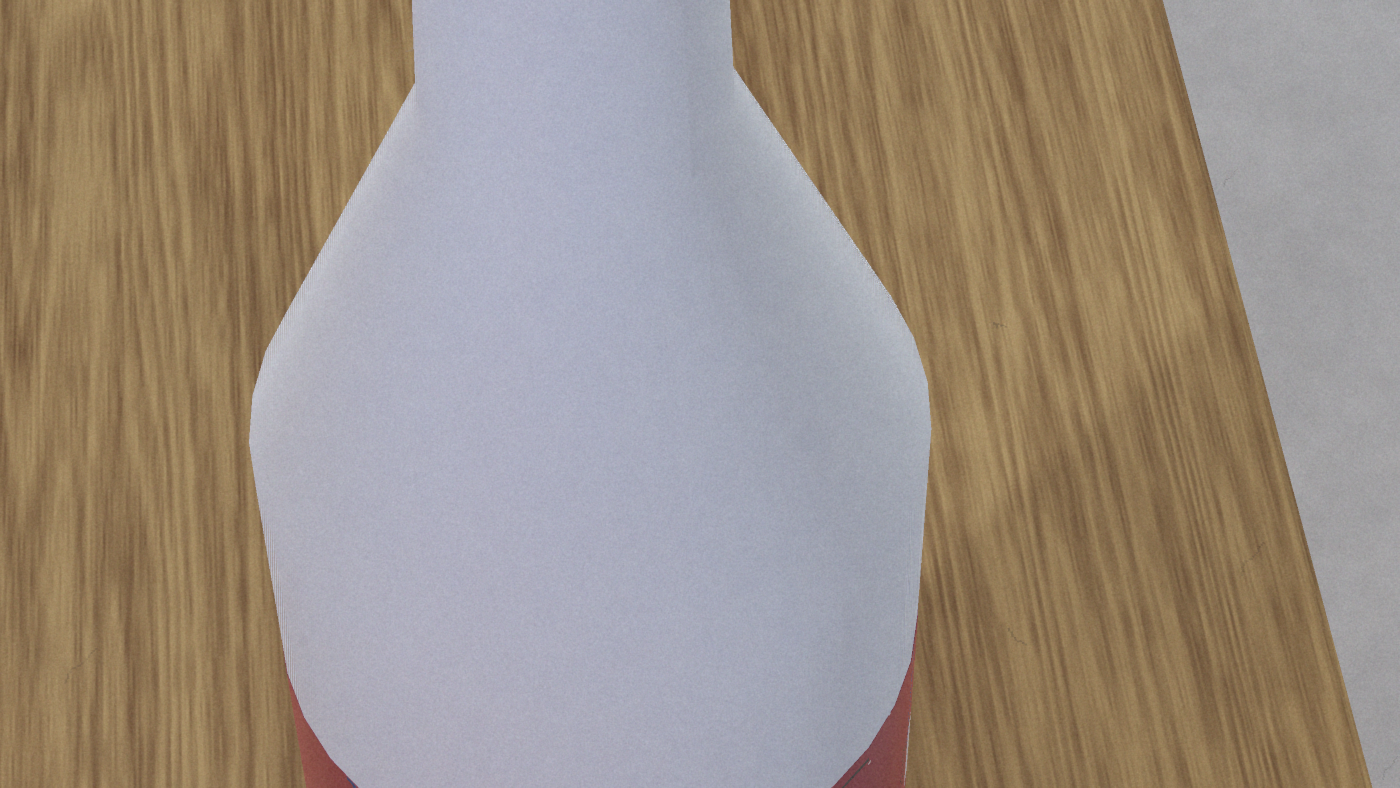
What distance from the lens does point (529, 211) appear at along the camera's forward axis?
1.130ft

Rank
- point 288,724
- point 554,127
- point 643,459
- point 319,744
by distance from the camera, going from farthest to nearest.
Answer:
point 288,724 → point 319,744 → point 643,459 → point 554,127

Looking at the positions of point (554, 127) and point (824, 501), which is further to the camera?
point (824, 501)

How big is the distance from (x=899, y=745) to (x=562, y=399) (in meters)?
0.091

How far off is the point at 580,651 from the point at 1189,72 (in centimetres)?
137.3

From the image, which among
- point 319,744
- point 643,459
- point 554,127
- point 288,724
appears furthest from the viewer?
point 288,724

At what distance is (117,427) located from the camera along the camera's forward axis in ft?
2.065

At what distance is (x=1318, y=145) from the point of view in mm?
1676

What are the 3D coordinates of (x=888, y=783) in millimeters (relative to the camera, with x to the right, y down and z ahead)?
(23, 47, 425)

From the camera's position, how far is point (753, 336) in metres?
0.359

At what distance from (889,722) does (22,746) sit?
0.221 meters

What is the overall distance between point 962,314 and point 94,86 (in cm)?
17.5

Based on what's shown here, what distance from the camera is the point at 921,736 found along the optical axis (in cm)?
58.8

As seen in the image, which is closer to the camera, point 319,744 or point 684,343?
point 684,343

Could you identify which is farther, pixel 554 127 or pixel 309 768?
pixel 309 768

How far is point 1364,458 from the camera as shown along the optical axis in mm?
1559

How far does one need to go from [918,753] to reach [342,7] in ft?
0.669

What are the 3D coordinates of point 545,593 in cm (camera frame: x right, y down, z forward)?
(-1.6, 2.1, 36.5)

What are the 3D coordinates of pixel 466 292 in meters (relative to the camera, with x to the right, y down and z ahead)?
(-0.023, -0.010, 0.351)

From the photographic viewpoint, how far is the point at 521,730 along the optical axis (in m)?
0.377

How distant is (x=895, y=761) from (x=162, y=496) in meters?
0.229

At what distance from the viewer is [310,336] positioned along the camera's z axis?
376 millimetres

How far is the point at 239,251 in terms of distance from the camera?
65.5 centimetres
